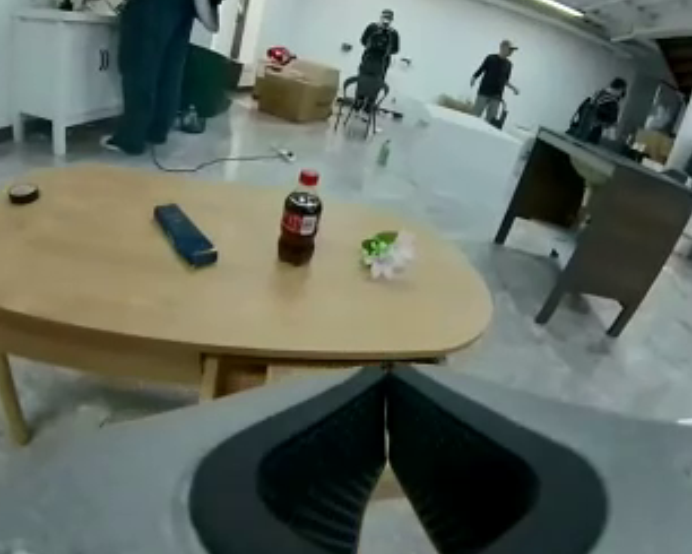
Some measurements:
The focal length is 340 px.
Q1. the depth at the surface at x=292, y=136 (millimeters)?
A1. 2937 millimeters.

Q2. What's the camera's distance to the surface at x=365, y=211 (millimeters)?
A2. 816 millimeters.

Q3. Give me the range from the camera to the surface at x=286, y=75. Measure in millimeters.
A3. 3351 millimeters.

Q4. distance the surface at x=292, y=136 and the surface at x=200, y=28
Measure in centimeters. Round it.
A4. 190 centimeters.

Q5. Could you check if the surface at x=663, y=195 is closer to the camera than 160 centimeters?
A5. Yes.

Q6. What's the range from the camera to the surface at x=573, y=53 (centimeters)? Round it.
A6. 374 centimeters.

